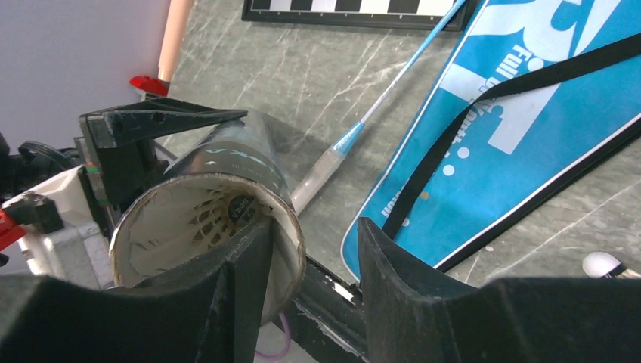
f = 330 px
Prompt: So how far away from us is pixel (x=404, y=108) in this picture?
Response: Approx. 15.4 inches.

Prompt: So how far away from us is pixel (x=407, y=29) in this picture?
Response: Approx. 14.7 inches.

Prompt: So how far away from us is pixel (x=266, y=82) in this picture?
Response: Approx. 19.4 inches.

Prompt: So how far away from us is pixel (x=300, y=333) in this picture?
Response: Approx. 18.6 inches.

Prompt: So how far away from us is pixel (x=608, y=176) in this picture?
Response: Approx. 11.8 inches.

